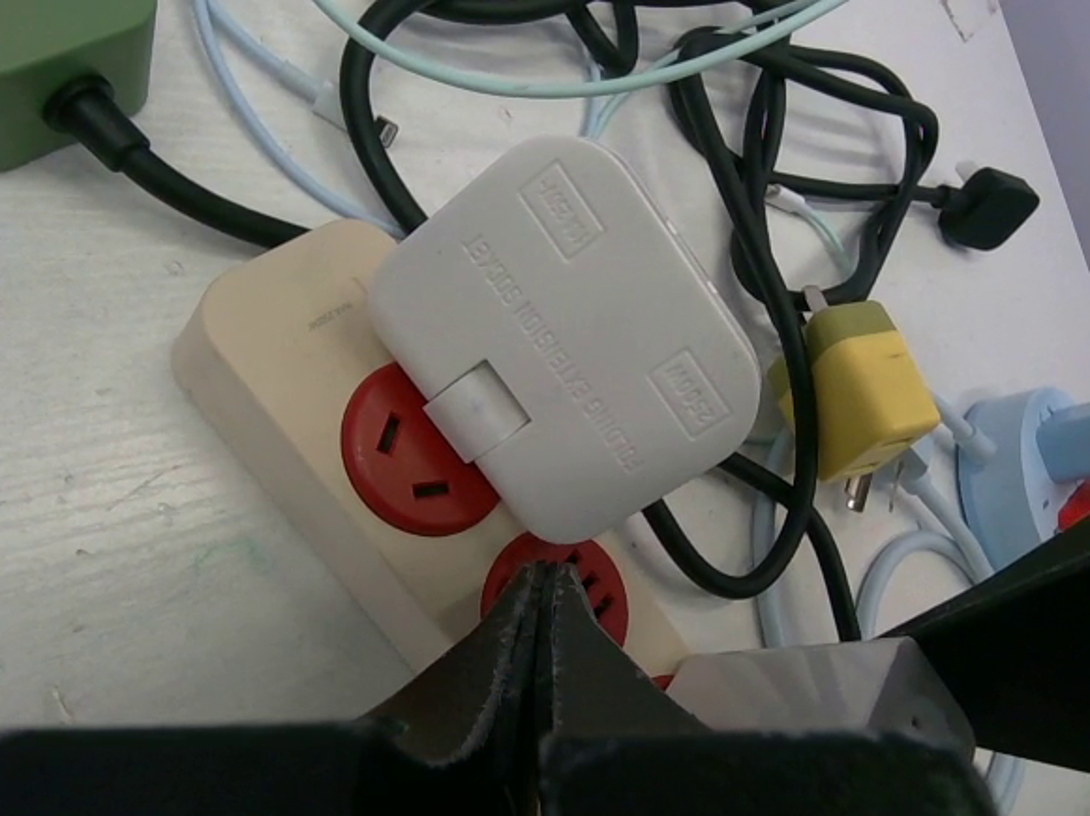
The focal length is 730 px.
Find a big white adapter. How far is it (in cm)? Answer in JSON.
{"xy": [567, 329], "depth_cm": 12.9}
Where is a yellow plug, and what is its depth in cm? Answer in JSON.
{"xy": [848, 385], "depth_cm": 21.6}
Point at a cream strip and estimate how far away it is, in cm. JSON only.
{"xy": [278, 359], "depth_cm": 13.6}
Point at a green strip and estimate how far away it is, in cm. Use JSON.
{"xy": [51, 57], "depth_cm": 12.4}
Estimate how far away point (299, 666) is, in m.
0.151
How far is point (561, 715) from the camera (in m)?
0.077
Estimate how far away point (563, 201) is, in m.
0.123
